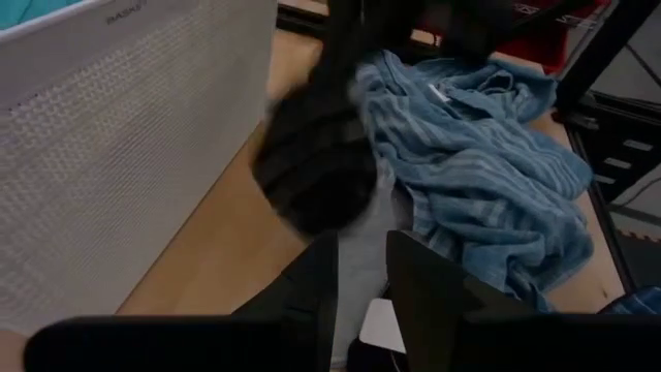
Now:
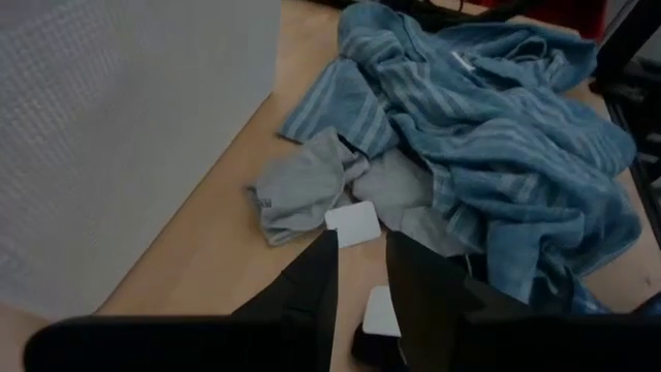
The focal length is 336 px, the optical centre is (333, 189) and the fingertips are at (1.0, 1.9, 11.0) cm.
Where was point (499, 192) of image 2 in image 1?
[471, 217]
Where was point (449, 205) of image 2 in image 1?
[428, 228]
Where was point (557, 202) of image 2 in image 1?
[521, 225]
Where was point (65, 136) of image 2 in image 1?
[88, 174]
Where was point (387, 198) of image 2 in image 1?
[372, 223]
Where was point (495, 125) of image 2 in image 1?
[467, 155]
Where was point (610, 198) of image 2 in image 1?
[567, 221]
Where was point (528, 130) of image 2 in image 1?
[495, 160]
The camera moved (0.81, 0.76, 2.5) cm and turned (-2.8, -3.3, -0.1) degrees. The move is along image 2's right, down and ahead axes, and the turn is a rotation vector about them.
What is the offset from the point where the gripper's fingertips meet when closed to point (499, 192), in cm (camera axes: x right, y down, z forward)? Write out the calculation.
In image 1: (471, 217)
Lens distortion: small
Corrected for the turn = (471, 217) rotated by (2.8, 3.3, 0.1) degrees = (494, 201)
Disparity in y = 201 - 192 = 9 px, too small to triangulate
Depth ≈ 26.2 cm
Right of the camera ≈ 13.1 cm
Down from the camera ≈ 0.2 cm
From the fingertips = (right, down, depth) - fingertips = (13.1, 0.2, 26.2) - (1.0, 1.9, 11.0) = (12.1, -1.7, 15.2) cm
Would closing now pinch that exact spot? no
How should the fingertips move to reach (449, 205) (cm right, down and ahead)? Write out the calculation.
In image 1: (428, 228)
Lens distortion: small
Corrected for the turn = (428, 228) rotated by (2.8, 3.3, 0.1) degrees = (449, 212)
Disparity in y = 212 - 205 = 7 px, too small to triangulate
Depth ≈ 28.8 cm
Right of the camera = (x - centre x) × depth / focal length = (449 - 333) × 28.8 / 336 = 9.9 cm
Down from the camera = (y - centre y) × depth / focal length = (205 - 189) × 28.8 / 336 = 1.4 cm
From the fingertips = (right, down, depth) - fingertips = (9.9, 1.4, 28.8) - (1.0, 1.9, 11.0) = (8.9, -0.5, 17.8) cm
Would closing now pinch that exact spot? no
